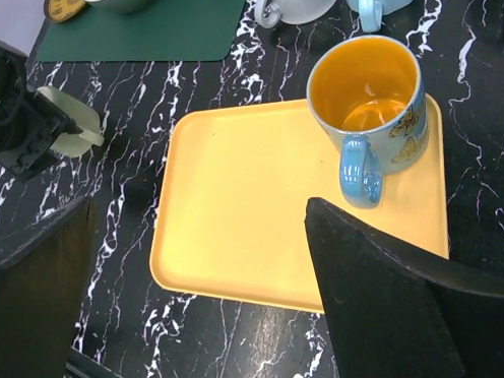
Which way should the camera pan to push the mug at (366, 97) further from the centre of the view, left or right?
Answer:
left
If this photo were printed on thin paper, held up to a light and viewed from the back, on which side would the mug be: left or right?
Answer:
left
